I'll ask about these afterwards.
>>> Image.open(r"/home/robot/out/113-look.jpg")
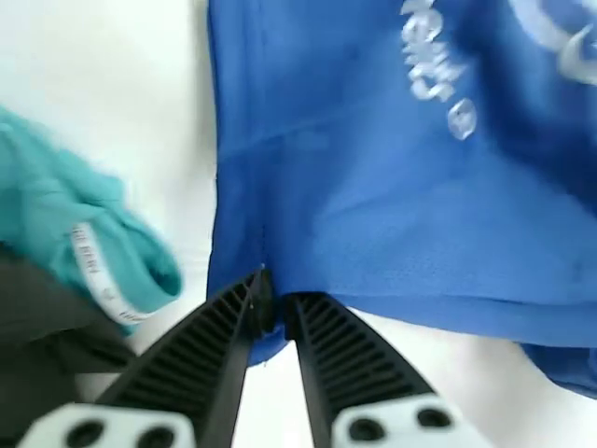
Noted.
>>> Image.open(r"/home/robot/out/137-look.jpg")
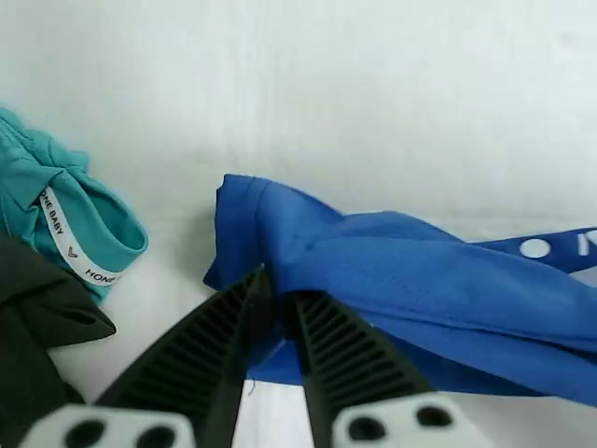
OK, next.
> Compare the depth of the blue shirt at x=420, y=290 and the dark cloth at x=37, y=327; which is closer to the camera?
The blue shirt
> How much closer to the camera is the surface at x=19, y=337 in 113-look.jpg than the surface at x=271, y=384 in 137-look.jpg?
32 mm
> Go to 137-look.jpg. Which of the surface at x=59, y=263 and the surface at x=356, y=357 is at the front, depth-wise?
The surface at x=356, y=357
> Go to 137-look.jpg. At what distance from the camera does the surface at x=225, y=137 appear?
About 204 mm
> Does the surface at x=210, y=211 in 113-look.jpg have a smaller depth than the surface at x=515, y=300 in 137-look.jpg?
No
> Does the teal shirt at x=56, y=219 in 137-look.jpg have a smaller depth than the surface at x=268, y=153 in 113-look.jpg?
No
